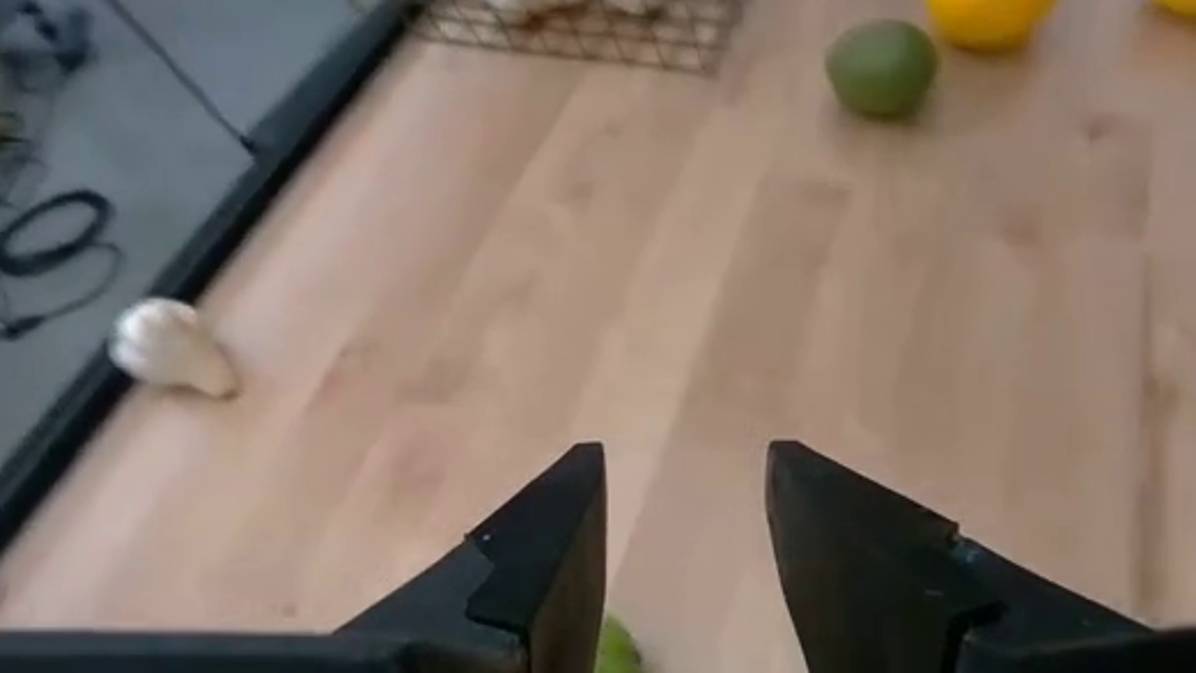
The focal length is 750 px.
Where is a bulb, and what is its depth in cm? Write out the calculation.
Location: (166, 350)
Edge pixels: (169, 385), (185, 304)
Size in pixels = √((185 - 169)² + (385 - 304)²) = 83 px
True size ≈ 4.4 cm
Depth = focal length · true size / size in pixels = 750 · 4.4 / 83 = 39.8 cm
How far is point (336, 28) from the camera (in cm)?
219.6
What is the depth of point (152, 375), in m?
0.388
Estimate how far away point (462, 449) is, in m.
0.356
